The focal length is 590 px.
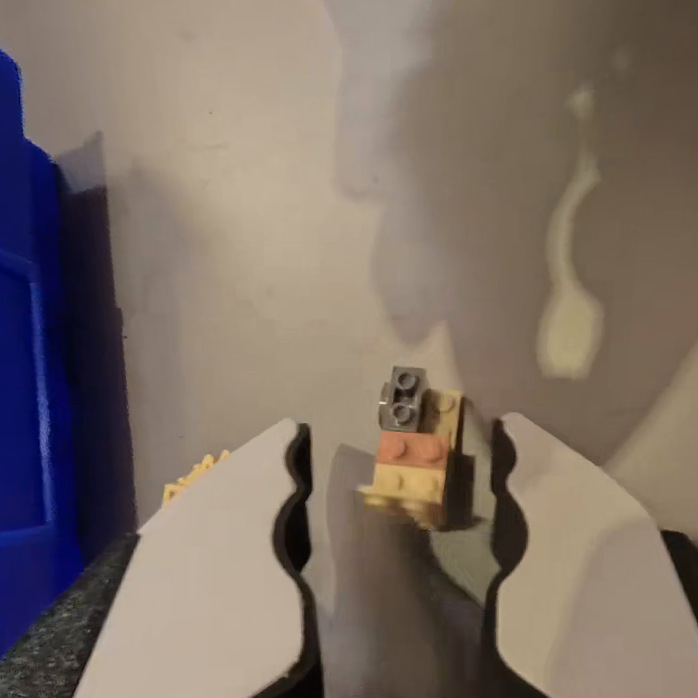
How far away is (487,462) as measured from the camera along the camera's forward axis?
0.145 meters

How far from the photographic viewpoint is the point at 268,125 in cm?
19.6

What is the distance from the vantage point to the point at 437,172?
169 millimetres

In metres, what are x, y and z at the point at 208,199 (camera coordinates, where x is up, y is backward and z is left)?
(0.042, -0.200, 0.041)

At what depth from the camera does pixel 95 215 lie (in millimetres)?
218

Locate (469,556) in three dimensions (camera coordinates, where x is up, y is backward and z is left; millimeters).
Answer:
(-54, -140, -31)

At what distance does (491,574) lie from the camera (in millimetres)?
137

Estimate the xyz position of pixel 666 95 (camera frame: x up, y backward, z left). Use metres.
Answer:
(0.057, -0.148, -0.077)

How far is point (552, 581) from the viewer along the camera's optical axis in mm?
76

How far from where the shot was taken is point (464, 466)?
147mm

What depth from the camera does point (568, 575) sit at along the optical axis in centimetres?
7.7

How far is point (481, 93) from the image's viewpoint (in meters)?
0.169
